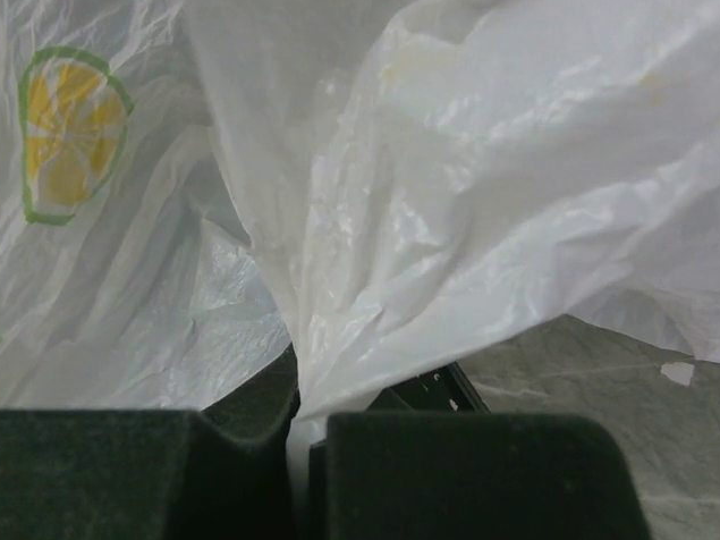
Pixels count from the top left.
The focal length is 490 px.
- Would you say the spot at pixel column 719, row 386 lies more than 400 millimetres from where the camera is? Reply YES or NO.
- NO.
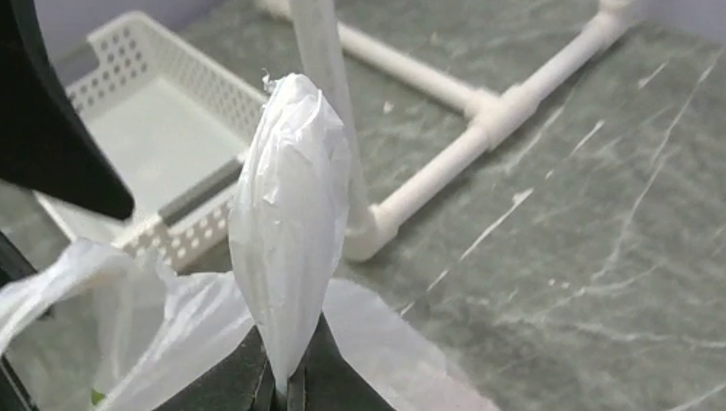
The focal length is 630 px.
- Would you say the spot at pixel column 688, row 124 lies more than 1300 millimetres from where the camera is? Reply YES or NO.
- NO.
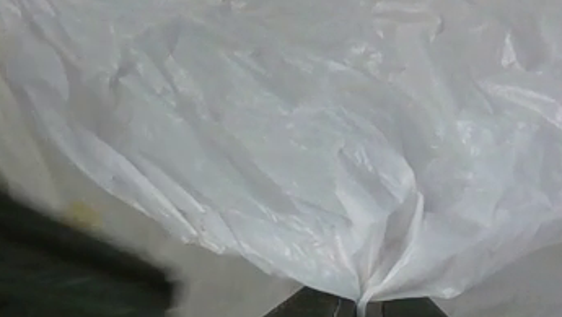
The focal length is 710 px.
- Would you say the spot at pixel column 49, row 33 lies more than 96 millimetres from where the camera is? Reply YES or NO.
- YES.
